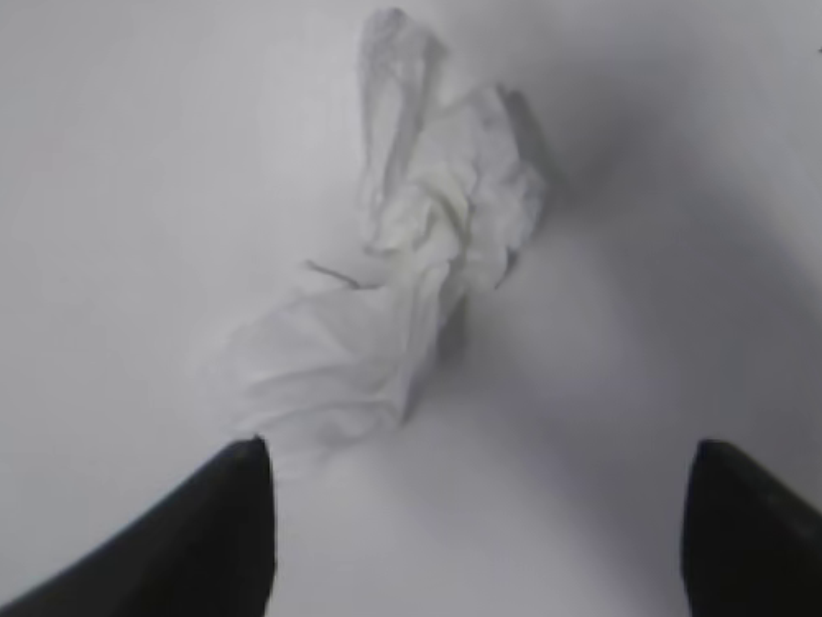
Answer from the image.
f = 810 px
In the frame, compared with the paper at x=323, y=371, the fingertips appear lower.
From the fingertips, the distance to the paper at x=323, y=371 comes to 3.6 inches.
